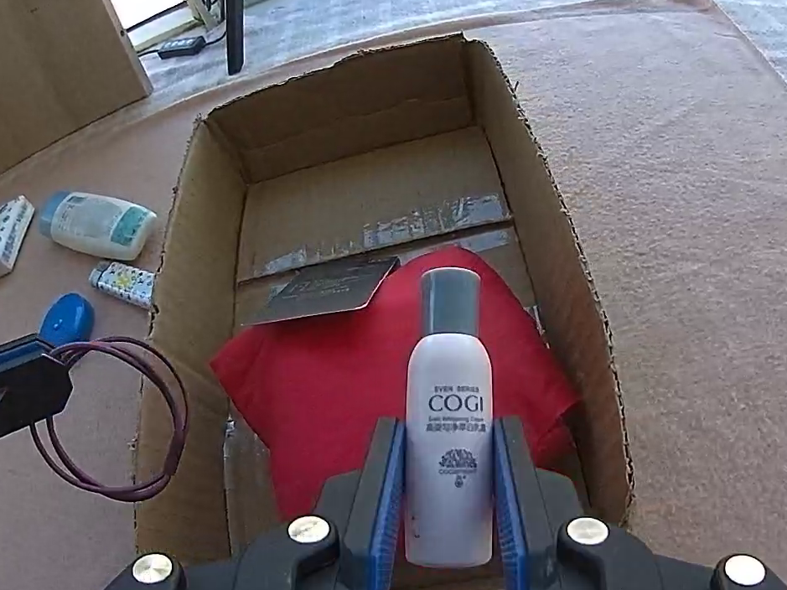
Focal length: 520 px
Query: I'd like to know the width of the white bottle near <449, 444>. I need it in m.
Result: about 0.020 m
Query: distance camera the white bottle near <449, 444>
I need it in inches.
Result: about 4.4 in
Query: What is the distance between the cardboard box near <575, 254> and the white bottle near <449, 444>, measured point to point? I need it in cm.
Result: about 9.0 cm
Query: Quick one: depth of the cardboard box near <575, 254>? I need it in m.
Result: about 0.175 m
